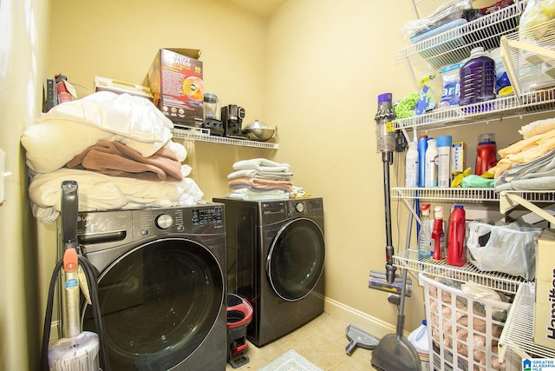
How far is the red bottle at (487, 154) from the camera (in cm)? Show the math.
Opposite edges: (484, 133), (481, 175)
Physical span ≈ 20.1 cm
Apparent span = √((484 - 481)² + (175 - 133)²) = 42 px
Focal length ≈ 250 px
Distance from the camera = focal length × physical span / apparent span = 250 × 20.1 / 42 = 119.6 cm
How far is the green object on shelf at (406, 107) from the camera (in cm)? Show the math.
Opposite edges: (410, 93), (410, 116)
Physical span ≈ 13.5 cm
Apparent span = 116 - 93 = 23 px
Distance from the camera = focal length × physical span / apparent span = 250 × 13.5 / 23 = 146.7 cm
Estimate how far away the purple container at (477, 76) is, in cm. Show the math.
Opposite edges: (478, 46), (477, 102)
Physical span ≈ 24.5 cm
Apparent span = √((478 - 477)² + (102 - 46)²) = 56 px
Distance from the camera = focal length × physical span / apparent span = 250 × 24.5 / 56 = 109.4 cm
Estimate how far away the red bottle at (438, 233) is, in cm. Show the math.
Opposite edges: (438, 206), (438, 260)
Physical span ≈ 28.4 cm
Apparent span = 260 - 206 = 54 px
Distance from the camera = focal length × physical span / apparent span = 250 × 28.4 / 54 = 131.5 cm
